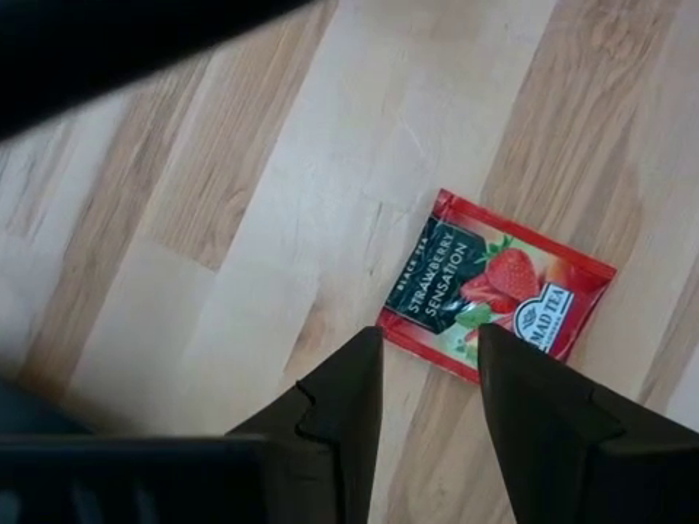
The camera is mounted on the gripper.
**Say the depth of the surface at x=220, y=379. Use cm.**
20.8 cm.

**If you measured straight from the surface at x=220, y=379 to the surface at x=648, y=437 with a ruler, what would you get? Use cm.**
18.1 cm.

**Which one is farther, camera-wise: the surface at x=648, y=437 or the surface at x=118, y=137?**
The surface at x=118, y=137.

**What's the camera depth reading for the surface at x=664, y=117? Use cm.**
17.8 cm.

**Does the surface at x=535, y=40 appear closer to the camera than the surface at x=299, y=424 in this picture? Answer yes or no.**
No.

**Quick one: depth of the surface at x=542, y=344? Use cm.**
17.6 cm.

